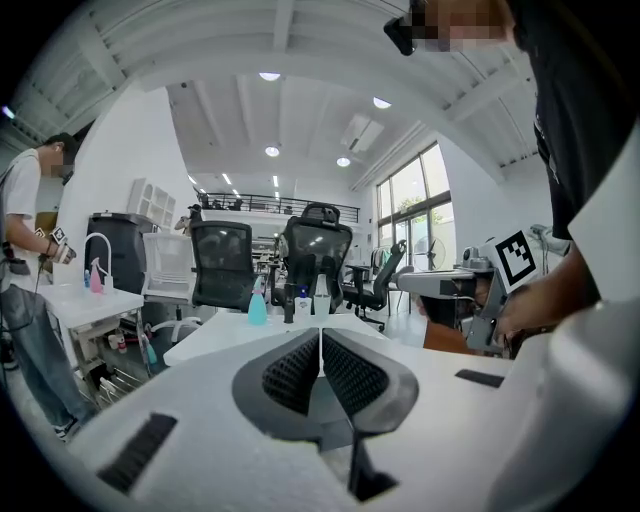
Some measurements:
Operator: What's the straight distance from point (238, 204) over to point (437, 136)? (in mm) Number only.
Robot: 7150
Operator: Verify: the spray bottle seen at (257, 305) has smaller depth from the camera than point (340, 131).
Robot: yes
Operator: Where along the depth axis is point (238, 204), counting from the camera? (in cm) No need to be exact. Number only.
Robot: 558
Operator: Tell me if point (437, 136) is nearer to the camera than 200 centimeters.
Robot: no
